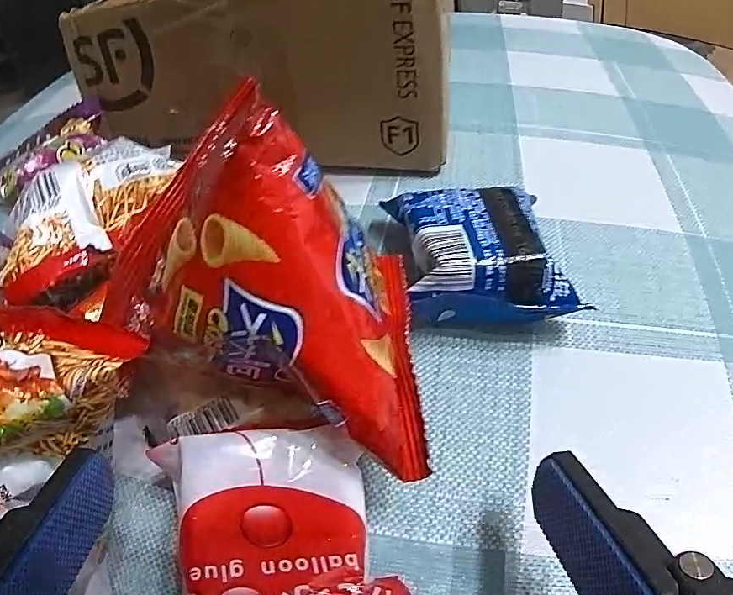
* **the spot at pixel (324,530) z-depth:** 11 centimeters
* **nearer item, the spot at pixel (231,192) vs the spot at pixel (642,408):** the spot at pixel (231,192)
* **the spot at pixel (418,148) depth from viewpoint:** 23 centimeters
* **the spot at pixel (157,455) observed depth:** 12 centimeters
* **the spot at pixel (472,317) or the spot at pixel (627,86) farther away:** the spot at pixel (627,86)
